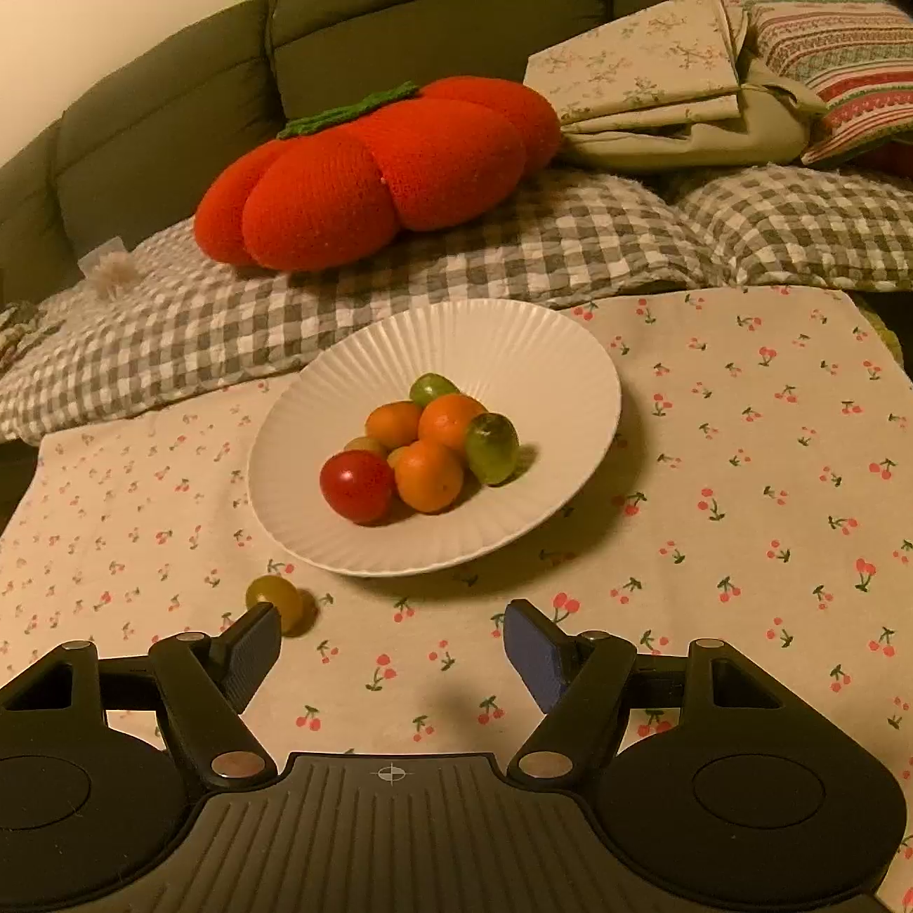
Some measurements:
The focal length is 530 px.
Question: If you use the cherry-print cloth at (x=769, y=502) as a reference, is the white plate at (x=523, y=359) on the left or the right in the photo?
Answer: left

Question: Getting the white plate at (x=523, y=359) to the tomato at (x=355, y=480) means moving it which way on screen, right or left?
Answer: left

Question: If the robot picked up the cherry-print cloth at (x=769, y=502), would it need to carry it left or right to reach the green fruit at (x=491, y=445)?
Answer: left

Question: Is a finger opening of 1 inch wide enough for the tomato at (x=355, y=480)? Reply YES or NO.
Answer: NO

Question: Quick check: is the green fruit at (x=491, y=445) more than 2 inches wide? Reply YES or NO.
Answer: NO

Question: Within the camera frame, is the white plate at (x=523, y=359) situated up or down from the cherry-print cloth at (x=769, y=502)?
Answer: up

